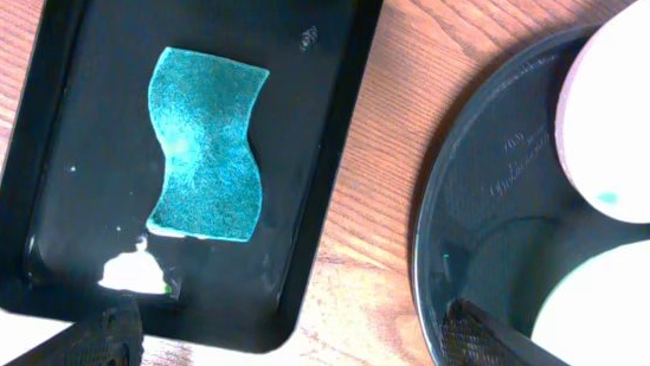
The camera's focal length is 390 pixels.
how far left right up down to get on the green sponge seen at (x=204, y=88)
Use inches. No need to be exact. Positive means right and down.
(-2, -1)

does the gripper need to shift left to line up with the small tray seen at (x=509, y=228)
no

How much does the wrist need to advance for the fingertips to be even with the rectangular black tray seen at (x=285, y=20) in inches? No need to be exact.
9

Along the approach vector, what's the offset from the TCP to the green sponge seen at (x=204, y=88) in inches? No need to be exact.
7

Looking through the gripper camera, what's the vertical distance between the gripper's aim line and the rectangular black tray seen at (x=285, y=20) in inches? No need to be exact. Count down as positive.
-2

